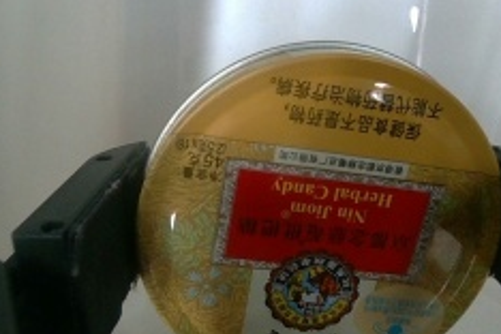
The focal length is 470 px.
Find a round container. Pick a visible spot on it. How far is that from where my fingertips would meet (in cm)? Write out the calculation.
Where the fingertips would meet: at (303, 178), depth ≈ 11.2 cm
Round container: at (320, 204), depth ≈ 8.0 cm
Forward = object depth - fingertip depth = 8.0 - 11.2 = -3.2 cm
Right of the fingertips ≈ 0.0 cm
Down from the fingertips ≈ 0.3 cm
Total distance = √(forward² + right² + down²) = √((-3.2)² + 0.0² + 0.3²) = 3.2 cm
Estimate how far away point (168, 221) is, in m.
0.080
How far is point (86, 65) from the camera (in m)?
0.172
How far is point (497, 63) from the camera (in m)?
0.181
